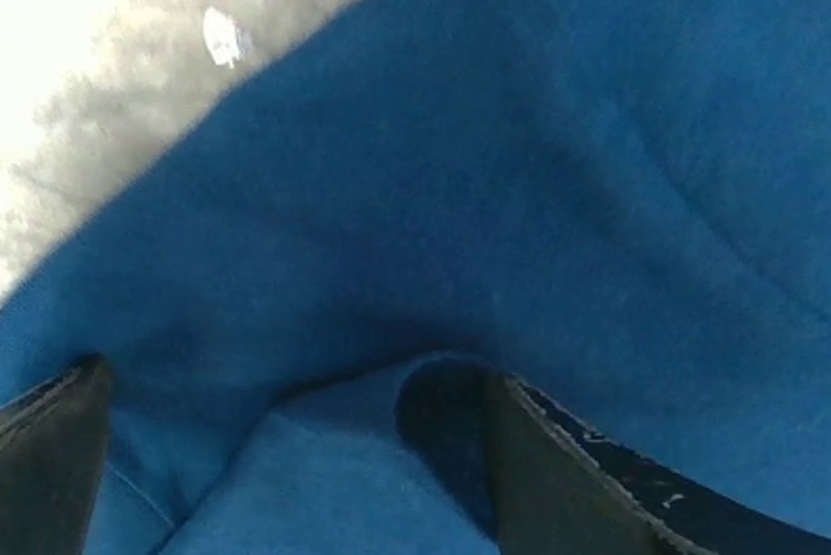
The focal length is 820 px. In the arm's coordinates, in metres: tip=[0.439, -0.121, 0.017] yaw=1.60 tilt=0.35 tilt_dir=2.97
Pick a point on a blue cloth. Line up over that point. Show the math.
Blue cloth: pixel (652, 151)
Where the gripper would land: (292, 375)
Gap right in the picture ≈ 0.057 m
Gap up in the picture ≈ 0.044 m
Picture right, in the arm's axes = (cos(yaw), sin(yaw)) = (cos(1.60), sin(1.60)) = (-0.029, 1.000)
Picture up, in the arm's axes = (-sin(yaw), cos(yaw)) = (-1.000, -0.029)
Move = gap right × picture right + gap up × picture up = 0.057 × (-0.029, 1.000) + 0.044 × (-1.000, -0.029) = (-0.046, 0.056) m
Target = tip + move = (0.439, -0.121) + (-0.046, 0.056) = (0.393, -0.065) m
Length of the move = √((-0.046)² + 0.056²) = 0.072 m
Lined up before moving (within 0.02 m)? 0.072 ≥ 0.02, so no
